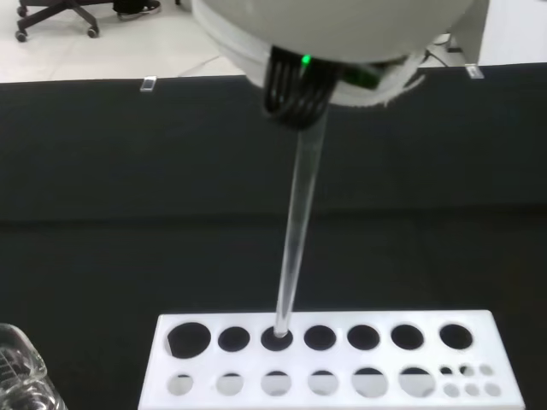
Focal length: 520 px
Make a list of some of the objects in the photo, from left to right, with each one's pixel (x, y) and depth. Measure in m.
clear glass beaker: [25, 383], 0.326 m
white test tube rack: [414, 360], 0.328 m

